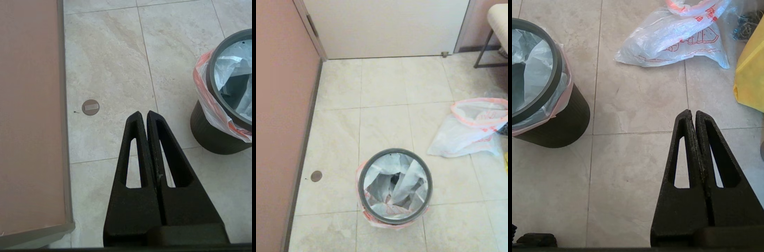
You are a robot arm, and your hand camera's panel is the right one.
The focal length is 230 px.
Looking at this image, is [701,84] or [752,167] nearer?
[752,167]

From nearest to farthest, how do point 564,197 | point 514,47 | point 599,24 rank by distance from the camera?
1. point 514,47
2. point 564,197
3. point 599,24

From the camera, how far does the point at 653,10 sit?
0.868 metres

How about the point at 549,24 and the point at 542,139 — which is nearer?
the point at 542,139

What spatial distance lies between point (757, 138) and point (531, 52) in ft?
2.053

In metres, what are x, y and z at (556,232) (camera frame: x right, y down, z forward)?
(-0.215, 0.287, 0.649)

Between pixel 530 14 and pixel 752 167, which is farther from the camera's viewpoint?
pixel 530 14

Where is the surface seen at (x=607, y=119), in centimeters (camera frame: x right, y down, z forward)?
(-9.2, -2.0, 73.4)

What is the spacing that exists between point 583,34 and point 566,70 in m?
0.407

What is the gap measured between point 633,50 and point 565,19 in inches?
13.81

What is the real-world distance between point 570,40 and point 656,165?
21.86 inches

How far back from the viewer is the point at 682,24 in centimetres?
66.1

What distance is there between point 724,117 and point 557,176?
20.63 inches

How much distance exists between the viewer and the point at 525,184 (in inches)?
27.94

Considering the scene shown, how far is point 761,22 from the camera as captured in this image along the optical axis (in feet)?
1.668

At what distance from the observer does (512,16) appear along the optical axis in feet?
3.101

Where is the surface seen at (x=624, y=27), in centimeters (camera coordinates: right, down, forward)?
(-4.6, -36.8, 86.2)

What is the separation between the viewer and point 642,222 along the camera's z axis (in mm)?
618

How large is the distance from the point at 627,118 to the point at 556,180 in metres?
0.270

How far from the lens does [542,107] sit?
0.488m

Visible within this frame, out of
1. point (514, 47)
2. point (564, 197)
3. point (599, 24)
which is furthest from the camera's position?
point (599, 24)

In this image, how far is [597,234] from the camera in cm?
63.0

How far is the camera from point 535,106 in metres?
0.477
